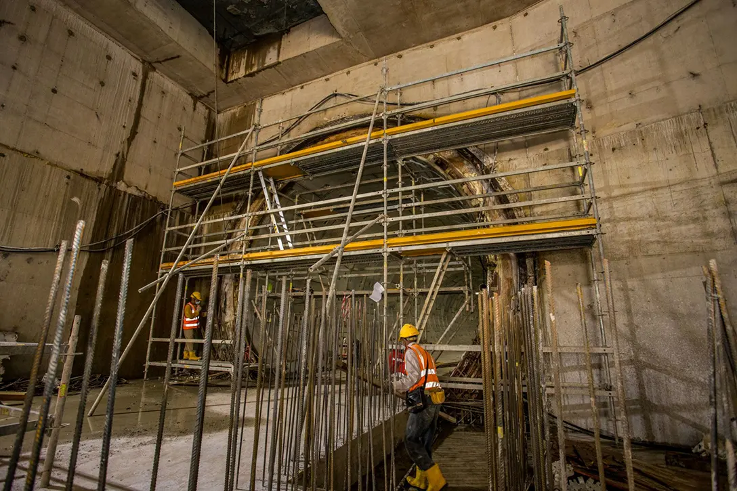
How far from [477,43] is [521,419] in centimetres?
666

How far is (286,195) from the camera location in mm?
9219

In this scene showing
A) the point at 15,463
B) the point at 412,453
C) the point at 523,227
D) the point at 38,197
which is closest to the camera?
the point at 15,463

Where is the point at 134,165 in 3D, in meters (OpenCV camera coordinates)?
(-5.14, -1.76, 8.37)

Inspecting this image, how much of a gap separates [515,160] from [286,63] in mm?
5469

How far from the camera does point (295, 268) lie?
7.60 metres

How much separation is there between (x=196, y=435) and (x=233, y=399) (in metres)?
0.74

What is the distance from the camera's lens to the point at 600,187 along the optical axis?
18.3ft

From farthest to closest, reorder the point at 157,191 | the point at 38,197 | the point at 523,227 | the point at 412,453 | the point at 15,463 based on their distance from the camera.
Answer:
1. the point at 157,191
2. the point at 38,197
3. the point at 523,227
4. the point at 412,453
5. the point at 15,463

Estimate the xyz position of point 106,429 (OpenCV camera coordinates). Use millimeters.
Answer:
(-1256, 884, 1827)

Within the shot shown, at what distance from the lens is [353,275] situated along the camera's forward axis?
8867 millimetres

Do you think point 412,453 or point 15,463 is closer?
point 15,463

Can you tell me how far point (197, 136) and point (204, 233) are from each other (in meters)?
2.63

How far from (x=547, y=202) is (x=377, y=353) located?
353cm

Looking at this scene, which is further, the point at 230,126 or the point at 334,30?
the point at 230,126

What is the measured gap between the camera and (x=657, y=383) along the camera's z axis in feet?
15.8

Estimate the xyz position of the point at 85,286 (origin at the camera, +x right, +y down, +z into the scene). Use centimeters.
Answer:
(-543, 79, 731)

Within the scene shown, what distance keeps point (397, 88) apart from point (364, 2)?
6.29ft

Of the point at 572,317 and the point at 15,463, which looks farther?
the point at 572,317

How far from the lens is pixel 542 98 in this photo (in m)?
5.33

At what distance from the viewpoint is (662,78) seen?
5.47 meters

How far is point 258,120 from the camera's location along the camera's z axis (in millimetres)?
8266

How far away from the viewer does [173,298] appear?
8.98m
